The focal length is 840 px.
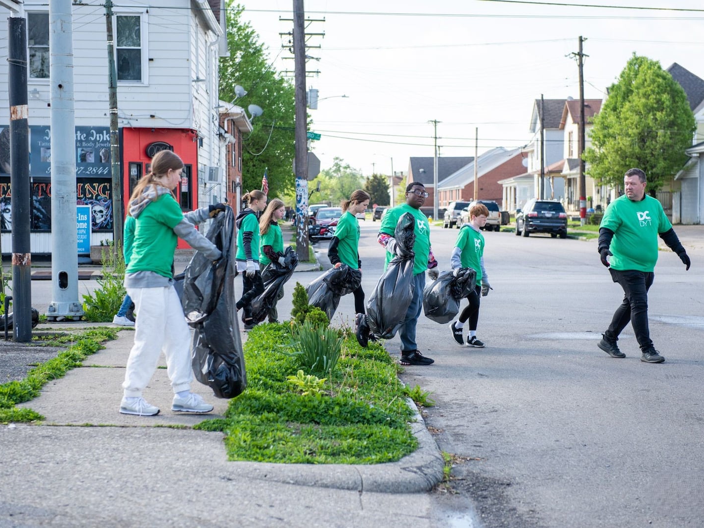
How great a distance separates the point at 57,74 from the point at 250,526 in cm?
803

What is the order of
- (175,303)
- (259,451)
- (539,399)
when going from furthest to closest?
1. (539,399)
2. (175,303)
3. (259,451)

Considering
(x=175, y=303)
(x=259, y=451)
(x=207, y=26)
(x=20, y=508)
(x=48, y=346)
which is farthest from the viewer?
(x=207, y=26)

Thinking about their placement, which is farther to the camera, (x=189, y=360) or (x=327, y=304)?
(x=327, y=304)

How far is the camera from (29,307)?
894 cm

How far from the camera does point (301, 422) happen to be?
559 cm

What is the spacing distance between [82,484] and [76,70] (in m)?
20.9

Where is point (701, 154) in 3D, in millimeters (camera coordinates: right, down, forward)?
(18521, -5832, 44510)

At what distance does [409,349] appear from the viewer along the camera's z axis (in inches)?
331

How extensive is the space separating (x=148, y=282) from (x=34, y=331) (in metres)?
4.72

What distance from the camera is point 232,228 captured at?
19.7 feet

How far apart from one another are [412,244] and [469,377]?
139 centimetres

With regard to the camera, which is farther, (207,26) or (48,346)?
(207,26)

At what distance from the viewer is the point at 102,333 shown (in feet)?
31.1

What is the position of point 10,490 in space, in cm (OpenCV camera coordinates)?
(-170, 113, 419)

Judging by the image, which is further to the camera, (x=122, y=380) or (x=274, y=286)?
(x=274, y=286)

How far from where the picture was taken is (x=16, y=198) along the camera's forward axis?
9.18 m

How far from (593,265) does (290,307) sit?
11.7 m

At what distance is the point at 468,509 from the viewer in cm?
435

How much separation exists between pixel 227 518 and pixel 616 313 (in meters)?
6.02

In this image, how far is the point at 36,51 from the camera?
908 inches

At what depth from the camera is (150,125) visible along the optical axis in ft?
76.8

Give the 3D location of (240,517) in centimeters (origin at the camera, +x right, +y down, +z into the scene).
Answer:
(-53, 120, 396)
